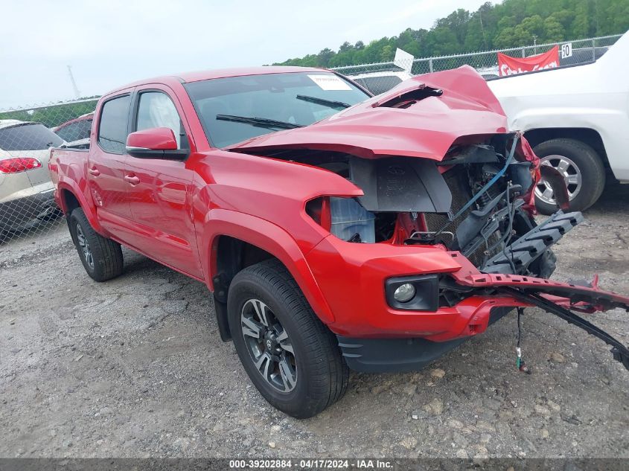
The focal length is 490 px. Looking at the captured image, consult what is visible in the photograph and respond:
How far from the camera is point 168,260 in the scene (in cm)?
360

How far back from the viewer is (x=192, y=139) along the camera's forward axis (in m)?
2.99

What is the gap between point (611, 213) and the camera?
505 centimetres

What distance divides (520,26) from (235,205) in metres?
31.7

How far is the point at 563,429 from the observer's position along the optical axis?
2283mm

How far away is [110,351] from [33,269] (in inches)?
126

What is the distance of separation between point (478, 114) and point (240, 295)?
168 centimetres

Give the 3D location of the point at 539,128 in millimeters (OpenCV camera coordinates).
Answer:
(2271, -1083, 4914)

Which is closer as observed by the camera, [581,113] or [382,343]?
[382,343]

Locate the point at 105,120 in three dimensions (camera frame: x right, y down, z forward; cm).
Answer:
(-191, -105, 444)

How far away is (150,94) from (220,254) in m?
1.57

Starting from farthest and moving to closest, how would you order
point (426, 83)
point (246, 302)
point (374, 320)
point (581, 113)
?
point (581, 113) → point (426, 83) → point (246, 302) → point (374, 320)

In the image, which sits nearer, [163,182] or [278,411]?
[278,411]

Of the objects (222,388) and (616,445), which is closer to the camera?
(616,445)

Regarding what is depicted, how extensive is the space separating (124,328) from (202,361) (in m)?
1.06

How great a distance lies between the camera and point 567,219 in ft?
8.99

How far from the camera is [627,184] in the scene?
589 centimetres

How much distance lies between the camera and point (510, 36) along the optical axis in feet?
92.5

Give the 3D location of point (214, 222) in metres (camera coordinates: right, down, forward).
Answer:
(-0.54, -0.07, 2.63)

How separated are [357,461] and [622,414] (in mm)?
1282

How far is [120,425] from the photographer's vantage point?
2.79 m

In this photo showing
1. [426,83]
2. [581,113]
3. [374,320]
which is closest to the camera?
[374,320]

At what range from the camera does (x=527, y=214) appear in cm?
311
